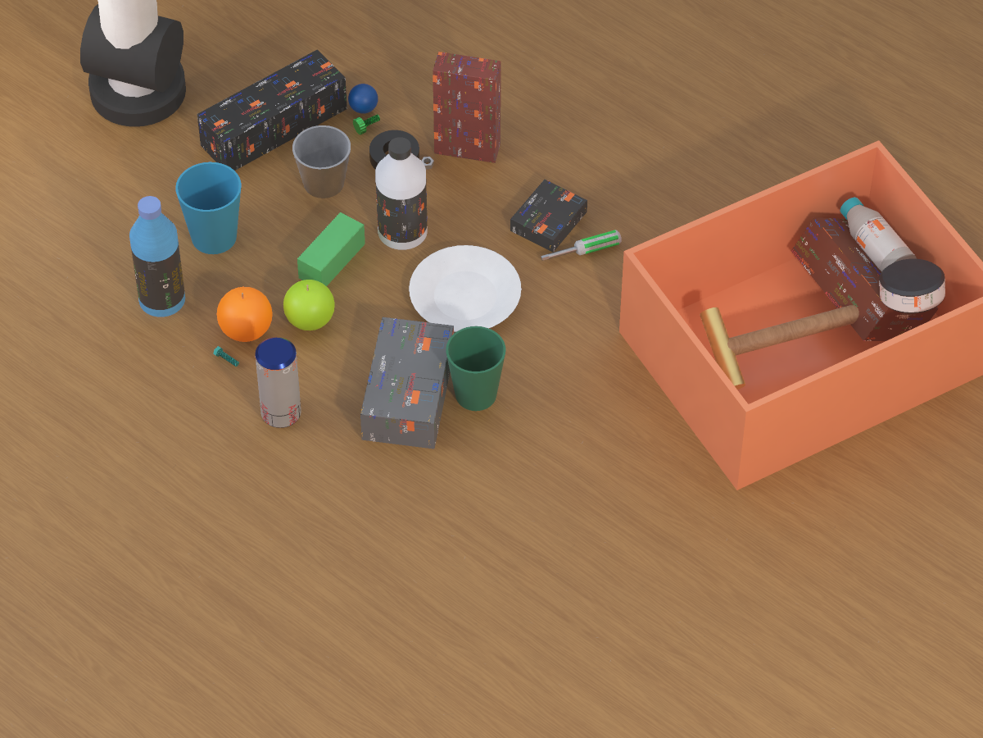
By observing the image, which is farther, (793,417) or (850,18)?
(850,18)

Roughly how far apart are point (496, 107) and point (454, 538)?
661 millimetres

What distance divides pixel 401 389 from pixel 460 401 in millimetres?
90

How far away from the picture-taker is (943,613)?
12.174 feet

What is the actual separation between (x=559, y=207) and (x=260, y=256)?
0.420 metres

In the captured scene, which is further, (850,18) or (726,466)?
(850,18)

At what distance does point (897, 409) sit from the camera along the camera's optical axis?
3.889m

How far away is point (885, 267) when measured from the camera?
391.3 centimetres

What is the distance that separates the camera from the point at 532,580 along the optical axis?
3.740 meters

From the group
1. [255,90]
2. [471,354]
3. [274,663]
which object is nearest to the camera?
[274,663]

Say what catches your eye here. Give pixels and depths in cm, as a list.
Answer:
- screwdriver (589,244): 405.2 cm
- box (851,280): 391.7 cm

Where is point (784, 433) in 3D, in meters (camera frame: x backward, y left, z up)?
(-3.780, -0.376, -0.083)

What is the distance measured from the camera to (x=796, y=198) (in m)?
3.954

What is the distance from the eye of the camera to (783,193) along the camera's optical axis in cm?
392.7

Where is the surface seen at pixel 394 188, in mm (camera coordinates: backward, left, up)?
(-3974, 131, 244)

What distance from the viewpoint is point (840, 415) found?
3.822m

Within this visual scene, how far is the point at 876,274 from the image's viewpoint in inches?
154.67

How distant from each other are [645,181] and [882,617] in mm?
776
